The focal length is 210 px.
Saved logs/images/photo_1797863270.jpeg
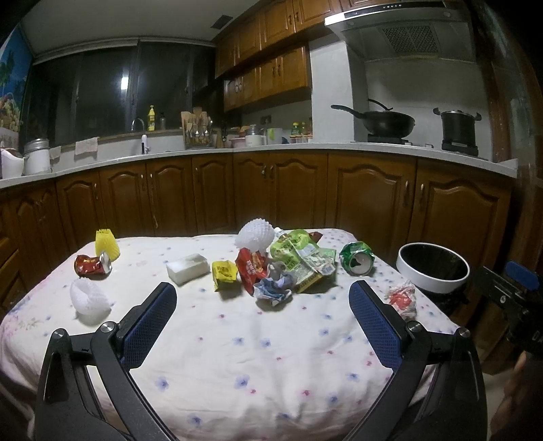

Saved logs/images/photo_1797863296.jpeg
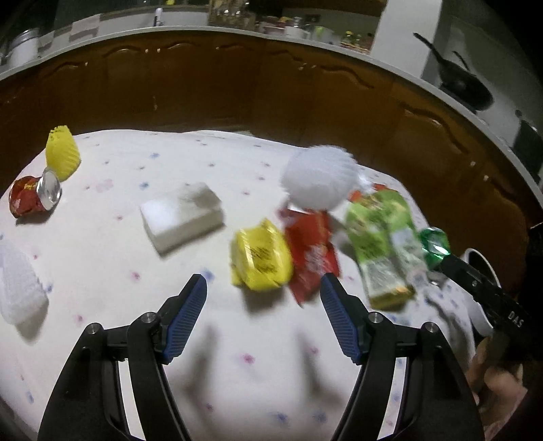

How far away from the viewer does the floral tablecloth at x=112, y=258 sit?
6.7 inches
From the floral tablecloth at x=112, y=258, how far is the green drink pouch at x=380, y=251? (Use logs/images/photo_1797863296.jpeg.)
11.0 inches
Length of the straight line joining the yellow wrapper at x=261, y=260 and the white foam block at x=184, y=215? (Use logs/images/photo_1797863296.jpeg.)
3.4 inches
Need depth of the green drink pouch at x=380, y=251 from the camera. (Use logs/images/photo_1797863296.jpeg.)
7.9 inches
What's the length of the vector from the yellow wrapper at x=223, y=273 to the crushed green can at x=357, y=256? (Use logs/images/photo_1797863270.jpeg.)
10.3 inches
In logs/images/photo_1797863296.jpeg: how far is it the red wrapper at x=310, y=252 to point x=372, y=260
3.7 inches
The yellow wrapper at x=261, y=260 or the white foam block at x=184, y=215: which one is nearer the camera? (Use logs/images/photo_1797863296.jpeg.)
the yellow wrapper
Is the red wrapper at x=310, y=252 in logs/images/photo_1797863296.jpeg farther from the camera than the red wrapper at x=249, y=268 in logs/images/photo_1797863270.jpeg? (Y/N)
N
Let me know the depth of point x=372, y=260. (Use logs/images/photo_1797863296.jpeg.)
8.2 inches
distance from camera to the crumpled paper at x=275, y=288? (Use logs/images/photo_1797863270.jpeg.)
12.7 inches
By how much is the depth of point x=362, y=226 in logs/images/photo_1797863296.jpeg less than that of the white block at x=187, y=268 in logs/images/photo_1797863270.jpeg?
6.9 inches
